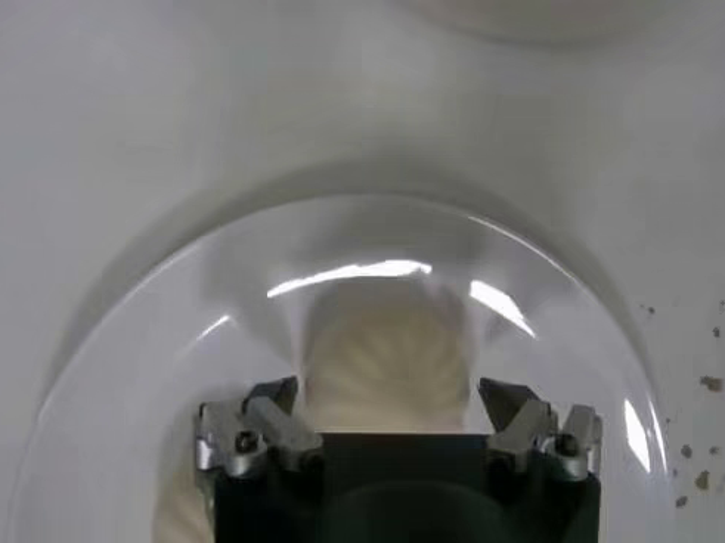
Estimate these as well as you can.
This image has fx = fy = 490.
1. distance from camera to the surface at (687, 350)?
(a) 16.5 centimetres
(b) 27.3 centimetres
b
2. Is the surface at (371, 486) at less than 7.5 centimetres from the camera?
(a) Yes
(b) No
b
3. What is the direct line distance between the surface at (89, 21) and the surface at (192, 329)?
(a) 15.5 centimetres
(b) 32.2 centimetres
a
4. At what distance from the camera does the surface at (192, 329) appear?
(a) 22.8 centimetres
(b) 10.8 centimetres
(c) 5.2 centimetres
a
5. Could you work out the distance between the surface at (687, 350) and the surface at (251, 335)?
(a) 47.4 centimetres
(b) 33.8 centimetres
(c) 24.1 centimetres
c
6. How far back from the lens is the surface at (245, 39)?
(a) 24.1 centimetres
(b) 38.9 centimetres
a
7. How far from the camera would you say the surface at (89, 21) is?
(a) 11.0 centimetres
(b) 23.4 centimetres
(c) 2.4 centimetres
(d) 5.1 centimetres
b
